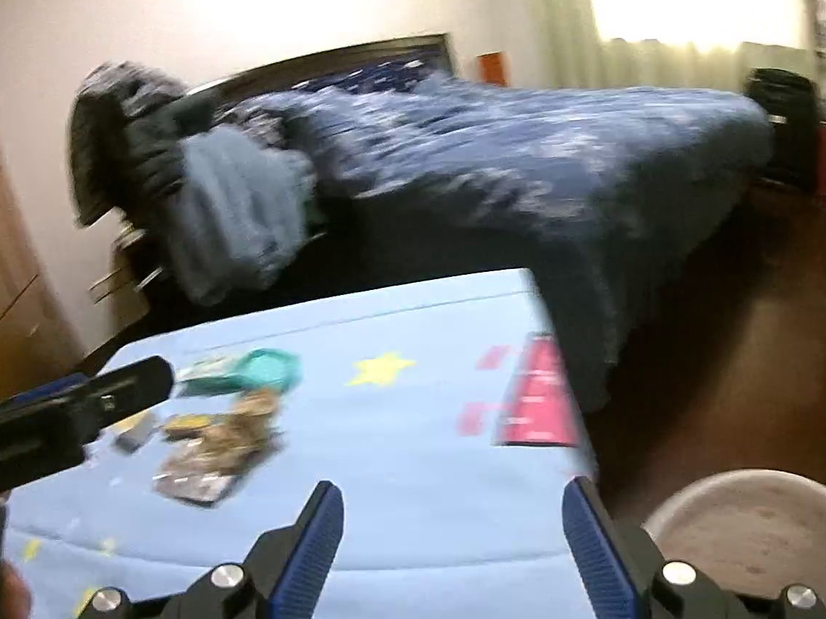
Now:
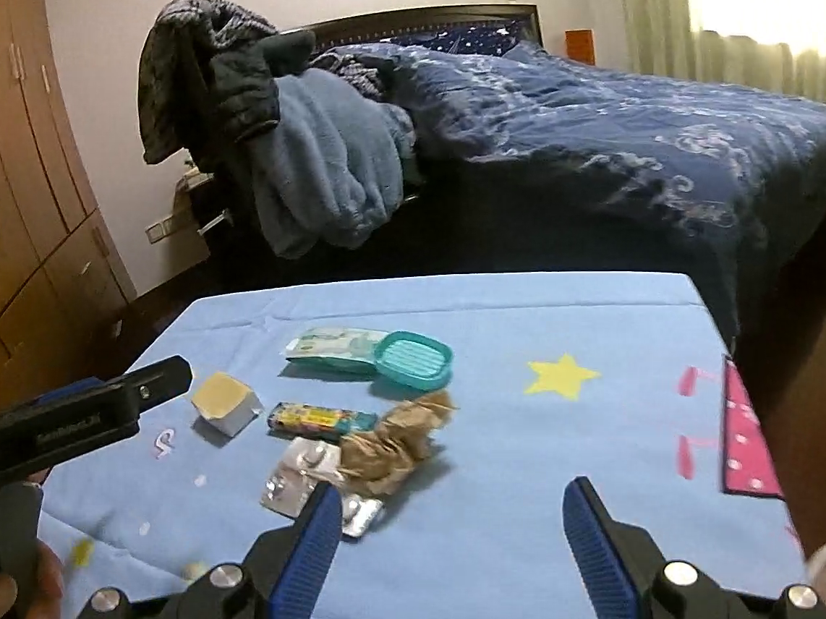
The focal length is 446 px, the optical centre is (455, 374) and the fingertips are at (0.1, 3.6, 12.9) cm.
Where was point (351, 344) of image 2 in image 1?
[228, 364]
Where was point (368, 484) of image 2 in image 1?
[218, 462]
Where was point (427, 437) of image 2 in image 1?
[265, 424]
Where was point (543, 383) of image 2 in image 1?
[363, 376]
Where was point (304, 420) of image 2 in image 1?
[186, 425]
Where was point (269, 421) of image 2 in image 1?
[163, 430]
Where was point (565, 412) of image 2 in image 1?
[379, 396]
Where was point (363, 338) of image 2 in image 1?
[236, 358]
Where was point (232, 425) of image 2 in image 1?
[137, 438]
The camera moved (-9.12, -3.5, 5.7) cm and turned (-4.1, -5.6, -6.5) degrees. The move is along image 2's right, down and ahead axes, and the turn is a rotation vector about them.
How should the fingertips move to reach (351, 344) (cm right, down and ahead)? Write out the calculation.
In image 1: (228, 364)
Lens distortion: too large to triangulate
Estimated depth ≈ 33.3 cm
Right of the camera = (x − centre x) × depth / focal length = (351 − 455) × 33.3 / 446 = -7.8 cm
Down from the camera = (y − centre y) × depth / focal length = (344 − 374) × 33.3 / 446 = -2.2 cm
Offset = (right, down, depth) − fingertips = (-7.8, -2.2, 33.3) − (0.1, 3.6, 12.9) = (-7.9, -5.8, 20.4) cm
Would the fingertips close on that exact spot? no
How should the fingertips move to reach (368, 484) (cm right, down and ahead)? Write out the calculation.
In image 1: (218, 462)
Lens distortion: too large to triangulate
Estimated depth ≈ 23.0 cm
Right of the camera ≈ -4.6 cm
Down from the camera ≈ 5.9 cm
Offset = (right, down, depth) − fingertips = (-4.6, 5.9, 23.0) − (0.1, 3.6, 12.9) = (-4.7, 2.3, 10.1) cm
Would the fingertips close on that exact spot? no
